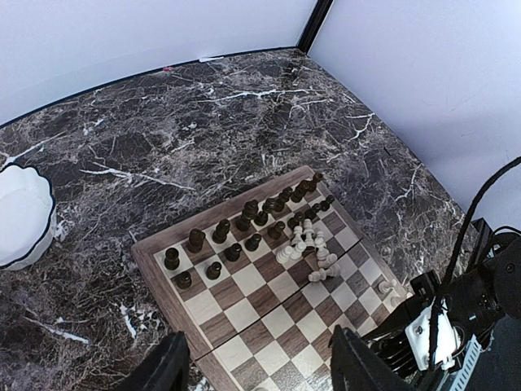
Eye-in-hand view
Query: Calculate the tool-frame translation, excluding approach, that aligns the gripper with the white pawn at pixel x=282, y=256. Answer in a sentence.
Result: Aligning the claw with the white pawn at pixel x=282, y=256 in the tool frame takes 30 mm to the right and 104 mm down.
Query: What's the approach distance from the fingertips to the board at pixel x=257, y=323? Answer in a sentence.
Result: Along where the gripper points, the separation between its tips and the board is 140 mm.
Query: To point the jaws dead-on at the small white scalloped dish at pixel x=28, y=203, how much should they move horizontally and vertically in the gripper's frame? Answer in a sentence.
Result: Aligning the claw with the small white scalloped dish at pixel x=28, y=203 in the tool frame takes 300 mm to the left and 37 mm down.
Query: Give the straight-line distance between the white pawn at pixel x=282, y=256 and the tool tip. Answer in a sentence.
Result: The gap between the jaw tips and the white pawn at pixel x=282, y=256 is about 227 mm.
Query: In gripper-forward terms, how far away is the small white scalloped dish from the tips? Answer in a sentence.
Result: In the pointing direction, the distance still to close between the jaws and the small white scalloped dish is 193 mm.
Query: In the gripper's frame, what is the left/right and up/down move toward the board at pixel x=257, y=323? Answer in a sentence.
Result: The in-plane displacement from the gripper axis to the board at pixel x=257, y=323 amounts to 1 mm to the right and 153 mm down.
